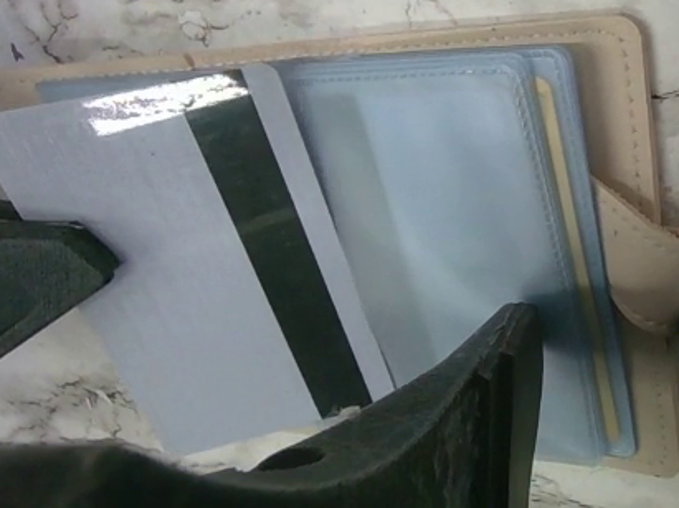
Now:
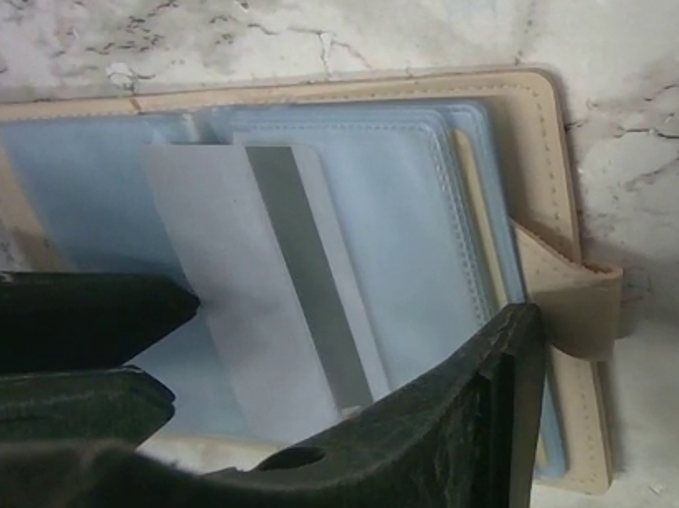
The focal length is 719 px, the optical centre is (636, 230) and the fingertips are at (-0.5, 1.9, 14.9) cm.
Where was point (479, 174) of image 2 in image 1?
[560, 122]
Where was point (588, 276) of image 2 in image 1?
[670, 239]
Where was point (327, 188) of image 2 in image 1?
[393, 140]
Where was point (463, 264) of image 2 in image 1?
[545, 218]
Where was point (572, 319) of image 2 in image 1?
[648, 288]
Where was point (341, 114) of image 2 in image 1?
[413, 62]
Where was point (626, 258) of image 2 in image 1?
out of view
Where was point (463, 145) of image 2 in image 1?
[543, 93]
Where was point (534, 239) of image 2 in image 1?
[614, 197]
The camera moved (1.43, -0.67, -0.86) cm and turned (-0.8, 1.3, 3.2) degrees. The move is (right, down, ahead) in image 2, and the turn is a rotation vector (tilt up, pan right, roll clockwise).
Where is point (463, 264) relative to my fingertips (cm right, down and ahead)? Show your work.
In image 1: (545, 218)
Lens distortion: small
With the camera's turn undone = (545, 218) rotated by (0.8, -1.3, -3.2) degrees = (528, 213)
Shift in x = 528 - 463 = 65 px
Pixels from centre = 528 - 636 = -108 px
Depth = (focal length * move right - pixels from centre * move ahead) / shift = (719 * 1.43 - (-108) * (-0.86)) / 65 = (1028.17 - 92.88) / 65 = 935.29 / 65 = 14.4 cm
Right of the camera = (x - centre x) * depth / focal length = (463 - 636) * 14.4 / 719 = -3.5 cm
Down from the camera = (y - centre y) * depth / focal length = (264 - 230) * 14.4 / 719 = 0.7 cm
From the fingertips = (right, down, depth) - fingertips = (-3.5, 0.7, 14.4) - (-0.5, 1.9, 14.9) = (-3.0, -1.2, -0.5) cm
Between the fingers? maybe
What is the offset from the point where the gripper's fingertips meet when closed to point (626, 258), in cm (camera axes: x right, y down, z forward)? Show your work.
In image 1: out of view, so can't triangulate
Depth by eye: about 15.2 cm
Right of the camera = (x - centre x) * depth / focal length = (626 - 636) * 15.2 / 719 = -0.2 cm
Down from the camera = (y - centre y) * depth / focal length = (258 - 230) * 15.2 / 719 = 0.6 cm
From the fingertips = (right, down, depth) - fingertips = (-0.2, 0.6, 15.2) - (-0.5, 1.9, 14.9) = (0.3, -1.3, 0.3) cm
Between the fingers? maybe
